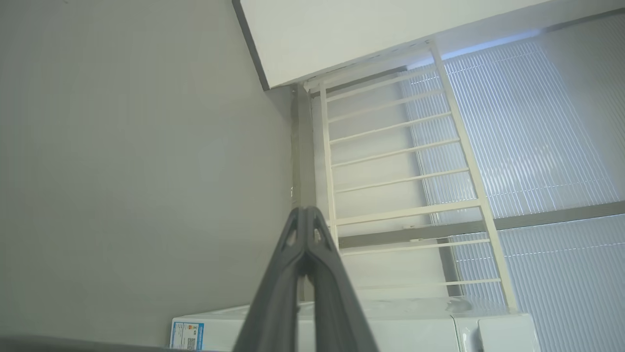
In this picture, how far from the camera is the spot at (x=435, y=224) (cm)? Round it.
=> Around 110 centimetres
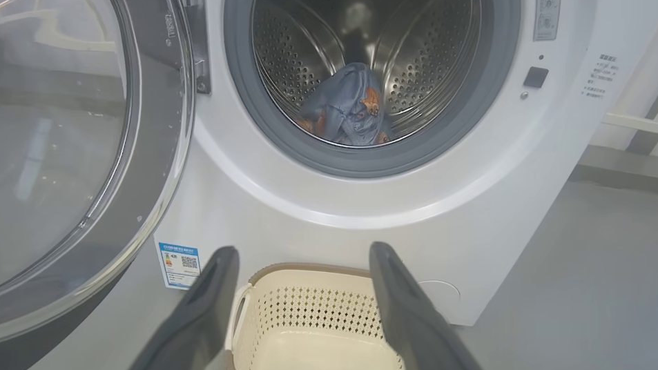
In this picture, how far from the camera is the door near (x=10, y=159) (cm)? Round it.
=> Around 21 centimetres
